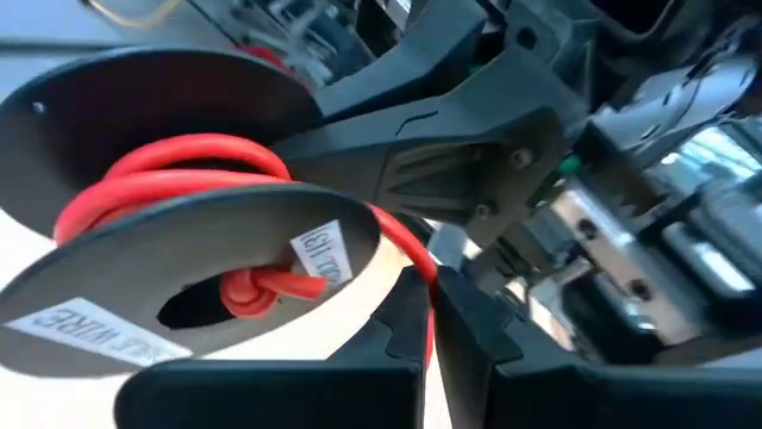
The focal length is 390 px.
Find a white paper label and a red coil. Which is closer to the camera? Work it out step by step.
White paper label: pixel (318, 246), depth ≈ 8.8 cm
Red coil: pixel (136, 185), depth ≈ 6.7 cm
Comparison: 6.7 < 8.8
Closer to the camera: red coil
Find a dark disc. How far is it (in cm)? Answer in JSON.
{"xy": [149, 240], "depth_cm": 6.3}
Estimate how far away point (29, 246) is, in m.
0.225
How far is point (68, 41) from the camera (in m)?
1.526
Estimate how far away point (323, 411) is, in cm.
3.5
